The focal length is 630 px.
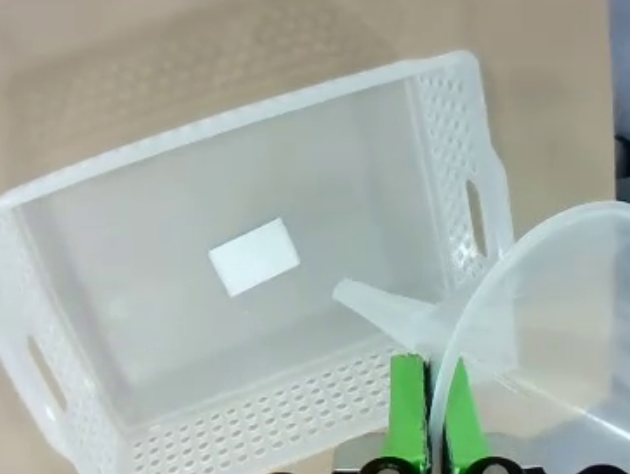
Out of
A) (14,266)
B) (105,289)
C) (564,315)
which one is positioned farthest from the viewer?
(105,289)

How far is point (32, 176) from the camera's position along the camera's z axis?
35.5cm

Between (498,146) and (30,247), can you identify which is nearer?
(30,247)

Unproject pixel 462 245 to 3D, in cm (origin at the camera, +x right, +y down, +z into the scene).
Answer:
(10.2, 0.6, 42.8)

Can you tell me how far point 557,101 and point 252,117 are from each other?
23.7 centimetres

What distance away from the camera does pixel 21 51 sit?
12.99 inches

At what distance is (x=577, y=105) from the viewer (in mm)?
422

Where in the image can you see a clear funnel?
(582, 332)

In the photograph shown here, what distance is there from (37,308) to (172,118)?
0.140 m

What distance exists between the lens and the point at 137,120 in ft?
1.183

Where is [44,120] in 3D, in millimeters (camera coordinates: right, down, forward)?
(-162, -67, 347)

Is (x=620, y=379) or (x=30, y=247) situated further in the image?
(x=30, y=247)

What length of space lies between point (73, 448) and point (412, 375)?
0.278 meters

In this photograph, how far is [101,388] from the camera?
413 mm

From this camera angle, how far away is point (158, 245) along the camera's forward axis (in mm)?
389

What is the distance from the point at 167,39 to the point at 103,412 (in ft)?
0.817

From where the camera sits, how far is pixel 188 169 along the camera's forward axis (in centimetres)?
37.8

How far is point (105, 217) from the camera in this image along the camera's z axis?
0.376 metres
